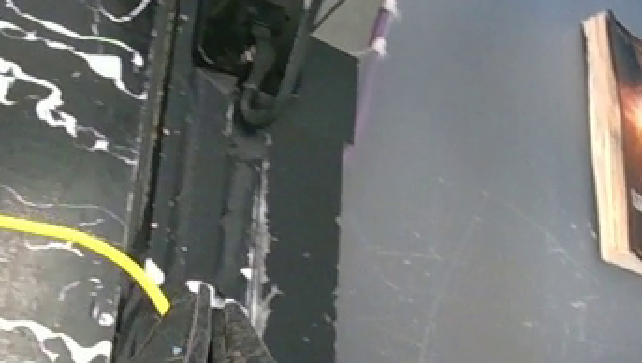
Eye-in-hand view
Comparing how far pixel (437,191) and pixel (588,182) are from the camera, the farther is pixel (588,182).
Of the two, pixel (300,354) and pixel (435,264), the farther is pixel (435,264).
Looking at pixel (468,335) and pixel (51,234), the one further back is pixel (468,335).
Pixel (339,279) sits 47.3 centimetres from the camera.
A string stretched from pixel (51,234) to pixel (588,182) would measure 43.2 centimetres.
